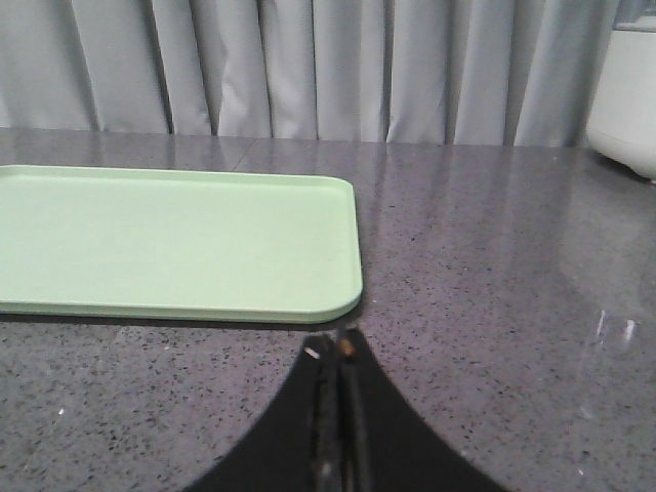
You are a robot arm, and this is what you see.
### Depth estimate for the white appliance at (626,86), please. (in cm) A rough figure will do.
57 centimetres

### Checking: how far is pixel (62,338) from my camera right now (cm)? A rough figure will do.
28 centimetres

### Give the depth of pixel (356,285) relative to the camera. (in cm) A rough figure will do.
33 centimetres

